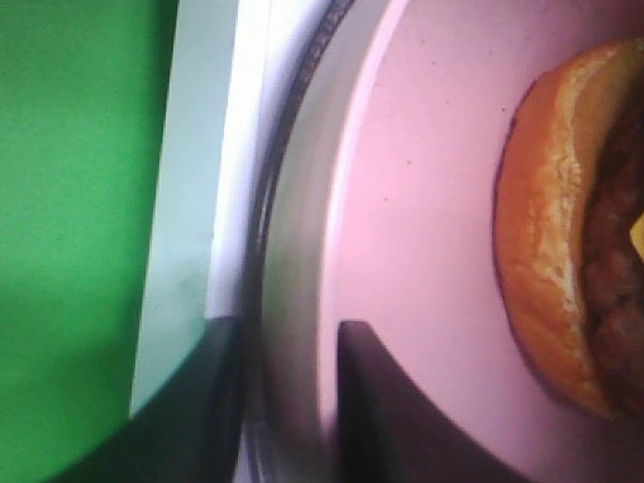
[request] Would you say the burger located at column 566, row 238 lies more than 30 cm from where the camera is? (yes/no)
[reply] no
[request] need distance the burger located at column 566, row 238 to the point at column 552, row 338
[cm]
[reply] 2.9
[request] Give the depth of the point at column 552, row 338 relative to the camera. [cm]
[reply] 17.2
[request] How far is the point at column 496, row 439 beyond the point at column 235, row 359 as seen from the camera? [cm]
[reply] 8.0
[request] Could you tell me how far apart the point at column 496, row 439 and the plate located at column 419, row 186 really are? [cm]
[reply] 7.5
[request] distance from camera to the point at column 416, row 407? [cm]
[reply] 8.9
[request] From this vantage point, how far off is the plate located at column 419, row 186? [cm]
[reply] 15.9
